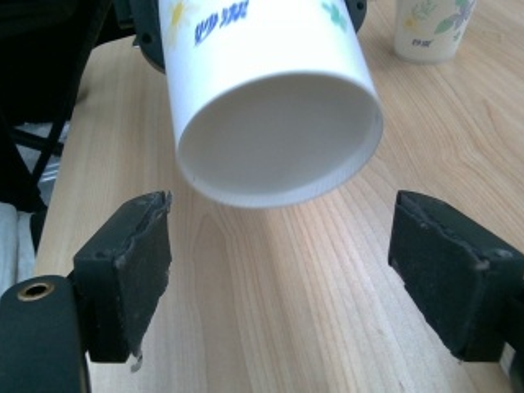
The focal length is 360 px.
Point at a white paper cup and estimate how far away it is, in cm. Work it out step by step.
Location: (277, 115)
Endpoints: (172, 108), (372, 85)
Span in pixels = √((372 − 172)² + (108 − 85)²) = 201 px
Physical span ≈ 4.8 cm
Distance = focal length × physical span ÷ span in pixels = 360 × 4.8 ÷ 201 = 8.6 cm
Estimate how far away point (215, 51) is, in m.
0.08
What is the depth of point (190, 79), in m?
0.08
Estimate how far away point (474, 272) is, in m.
0.07
